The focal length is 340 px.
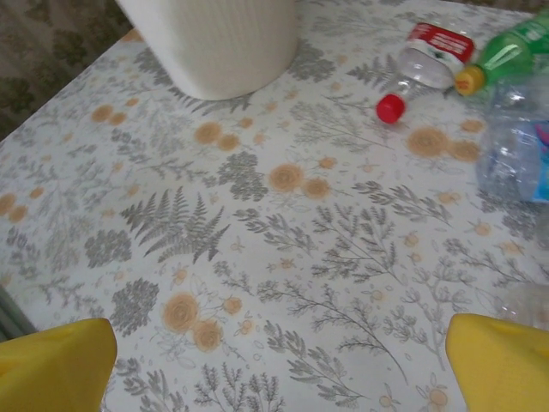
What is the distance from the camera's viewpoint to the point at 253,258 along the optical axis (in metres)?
0.368

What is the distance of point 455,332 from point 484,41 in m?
0.505

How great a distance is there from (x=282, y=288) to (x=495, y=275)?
0.659 feet

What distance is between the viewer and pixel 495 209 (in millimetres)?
337

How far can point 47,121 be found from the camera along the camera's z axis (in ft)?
1.917

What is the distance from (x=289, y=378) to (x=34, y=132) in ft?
1.917

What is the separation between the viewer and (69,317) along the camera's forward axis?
1.250ft

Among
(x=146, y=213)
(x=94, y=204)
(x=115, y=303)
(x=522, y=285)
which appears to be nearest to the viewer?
(x=522, y=285)

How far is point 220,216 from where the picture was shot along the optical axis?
0.405 m

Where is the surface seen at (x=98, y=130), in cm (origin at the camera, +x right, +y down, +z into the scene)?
(-29.1, -12.3, 54.0)

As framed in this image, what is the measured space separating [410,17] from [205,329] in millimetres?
531

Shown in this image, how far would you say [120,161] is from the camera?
0.491 metres

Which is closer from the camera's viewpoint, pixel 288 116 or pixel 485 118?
pixel 485 118

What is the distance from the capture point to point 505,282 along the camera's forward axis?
30.2 cm

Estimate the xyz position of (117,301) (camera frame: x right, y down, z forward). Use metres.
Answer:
(-0.182, 0.109, 0.378)

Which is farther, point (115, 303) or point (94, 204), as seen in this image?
point (94, 204)

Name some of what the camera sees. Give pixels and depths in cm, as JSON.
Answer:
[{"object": "red-capped bottle", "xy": [420, 62], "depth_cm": 40.8}, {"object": "green bottle", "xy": [506, 51], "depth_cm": 37.1}]

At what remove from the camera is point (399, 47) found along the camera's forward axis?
485 mm
